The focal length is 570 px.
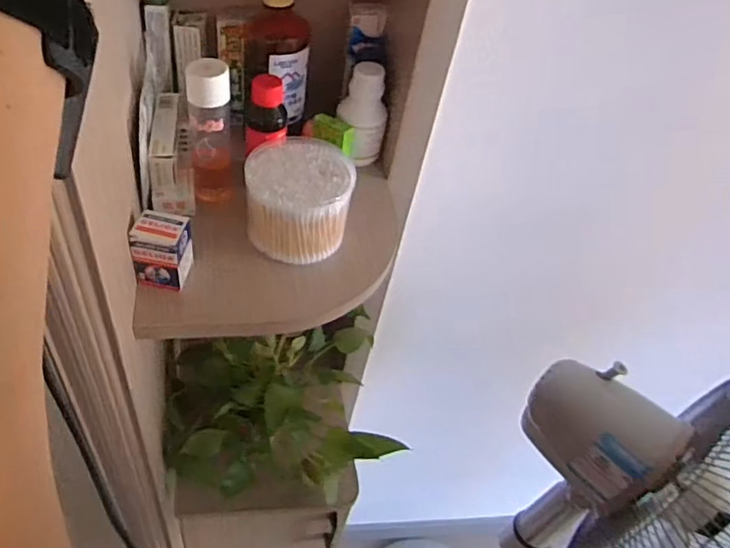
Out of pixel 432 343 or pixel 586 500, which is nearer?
pixel 586 500

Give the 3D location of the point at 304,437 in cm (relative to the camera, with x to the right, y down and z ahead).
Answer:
(-8.1, 21.8, 76.4)

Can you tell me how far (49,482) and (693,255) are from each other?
0.941 metres

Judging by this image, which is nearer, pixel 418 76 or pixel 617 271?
pixel 418 76

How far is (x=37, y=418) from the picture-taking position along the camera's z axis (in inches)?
6.64

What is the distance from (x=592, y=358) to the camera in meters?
1.135

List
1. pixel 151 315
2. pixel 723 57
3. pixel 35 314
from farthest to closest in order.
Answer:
pixel 723 57
pixel 151 315
pixel 35 314

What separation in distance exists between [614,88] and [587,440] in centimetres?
53.3

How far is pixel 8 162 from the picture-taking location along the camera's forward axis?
0.480ft

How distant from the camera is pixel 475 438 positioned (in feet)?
4.449

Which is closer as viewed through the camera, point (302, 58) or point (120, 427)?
point (120, 427)

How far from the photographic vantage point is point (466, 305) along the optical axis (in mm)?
1307

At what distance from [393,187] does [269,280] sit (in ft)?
0.639

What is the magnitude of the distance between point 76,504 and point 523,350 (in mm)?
892

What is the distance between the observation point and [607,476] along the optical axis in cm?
66.9

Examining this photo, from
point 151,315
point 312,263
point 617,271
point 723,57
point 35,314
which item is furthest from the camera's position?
point 617,271

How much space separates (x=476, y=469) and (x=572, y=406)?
730mm

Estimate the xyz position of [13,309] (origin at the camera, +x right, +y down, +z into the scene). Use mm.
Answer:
(-102, 10, 154)

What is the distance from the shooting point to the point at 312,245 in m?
0.535

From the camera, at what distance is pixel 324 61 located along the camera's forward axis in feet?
2.310

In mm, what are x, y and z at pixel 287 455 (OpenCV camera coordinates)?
(-106, 246, 772)

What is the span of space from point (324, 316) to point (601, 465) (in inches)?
14.42

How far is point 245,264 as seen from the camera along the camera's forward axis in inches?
21.15
